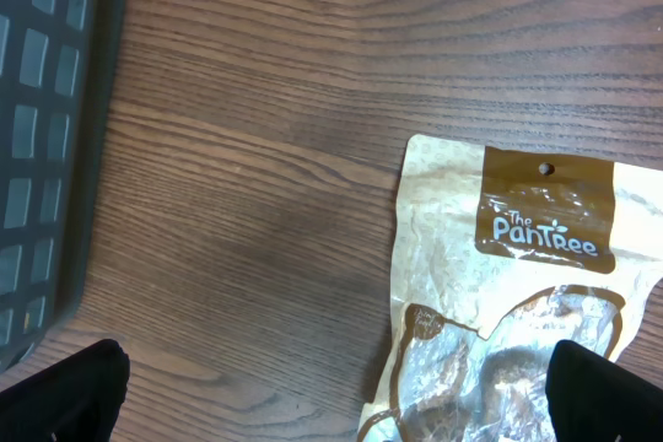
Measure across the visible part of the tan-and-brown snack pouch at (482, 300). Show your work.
Physical size ≈ 13.6 cm
Edge pixels: (392, 285), (638, 326)
Apparent size = √((638 - 392)² + (326 - 285)²) = 249 px
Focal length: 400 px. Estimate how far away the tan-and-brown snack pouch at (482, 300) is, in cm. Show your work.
Distance = focal length · physical size / apparent size = 400 · 13.6 / 249 = 21.8 cm
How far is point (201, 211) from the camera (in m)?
0.267
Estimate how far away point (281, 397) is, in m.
0.267
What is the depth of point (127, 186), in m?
0.275
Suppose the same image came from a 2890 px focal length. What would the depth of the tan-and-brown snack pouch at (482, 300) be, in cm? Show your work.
Distance = focal length · physical size / apparent size = 2890 · 13.6 / 249 = 157.8 cm
